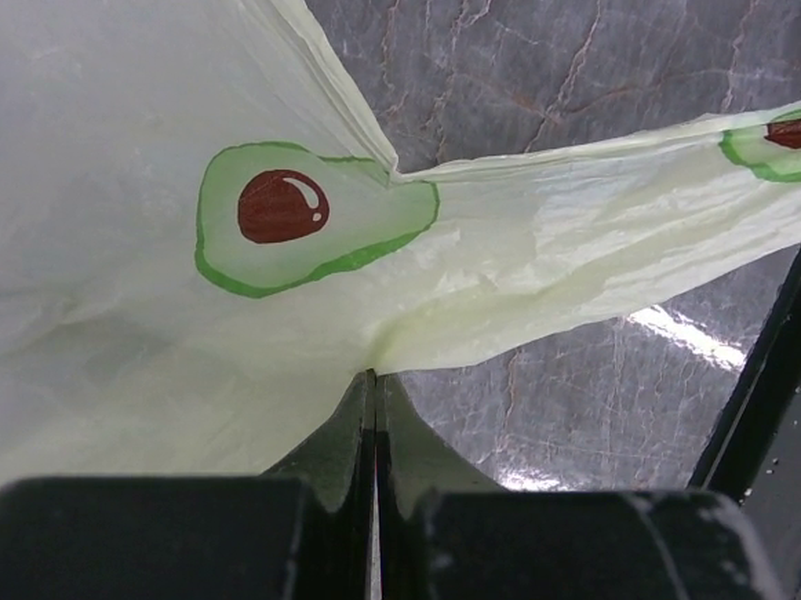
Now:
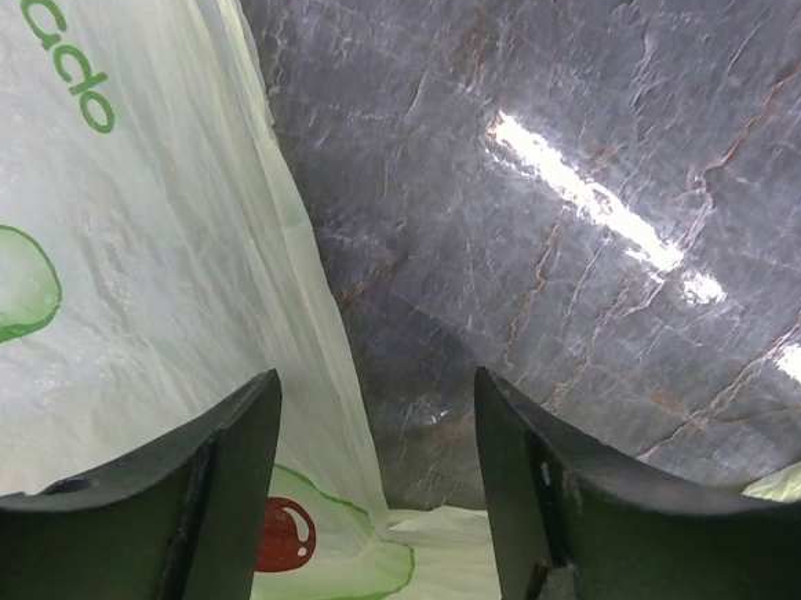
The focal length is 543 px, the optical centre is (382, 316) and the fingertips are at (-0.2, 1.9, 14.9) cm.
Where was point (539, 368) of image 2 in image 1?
[416, 85]
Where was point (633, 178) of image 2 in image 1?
out of view
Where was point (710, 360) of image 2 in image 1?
[547, 56]
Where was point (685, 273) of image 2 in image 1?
out of view
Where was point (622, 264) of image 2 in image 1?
out of view
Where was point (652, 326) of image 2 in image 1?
[496, 30]
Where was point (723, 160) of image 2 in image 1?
out of view
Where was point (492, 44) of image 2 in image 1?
out of view
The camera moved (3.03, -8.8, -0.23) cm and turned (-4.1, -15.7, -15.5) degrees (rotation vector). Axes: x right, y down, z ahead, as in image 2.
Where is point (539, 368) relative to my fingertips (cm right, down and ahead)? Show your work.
Same point in image 1: (416, 85)
Lens distortion: small
Corrected for the turn = (416, 85) rotated by (4.1, 15.7, 15.5) degrees = (649, 59)
Parallax in y = 59 - 368 = -309 px
Pixels from centre = 59 - 316 = -257 px
Depth = (focal length * move down - pixels from centre * move ahead) / parallax = (543 * (-8.8) - (-257) * (-0.23)) / (-309) = (-4778.4 - 59.11) / (-309) = -4837.51 / (-309) = 15.7 cm
Right of the camera = (x - centre x) * depth / focal length = (539 - 382) * 15.7 / 543 = 4.5 cm
Down from the camera = (y - centre y) * depth / focal length = (368 - 316) * 15.7 / 543 = 1.5 cm
Offset = (right, down, depth) - fingertips = (4.5, 1.5, 15.7) - (-0.2, 1.9, 14.9) = (4.7, -0.4, 0.8) cm
Between the fingers? maybe
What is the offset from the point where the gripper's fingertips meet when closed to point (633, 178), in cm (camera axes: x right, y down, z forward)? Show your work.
Same point in image 1: out of view, so can't triangulate
Depth: about 13.9 cm
Right of the camera = (x - centre x) * depth / focal length = (633 - 382) * 13.9 / 543 = 6.4 cm
Down from the camera = (y - centre y) * depth / focal length = (178 - 316) * 13.9 / 543 = -3.5 cm
Offset = (right, down, depth) - fingertips = (6.4, -3.5, 13.9) - (-0.2, 1.9, 14.9) = (6.6, -5.4, -1.0) cm
Between the fingers? no
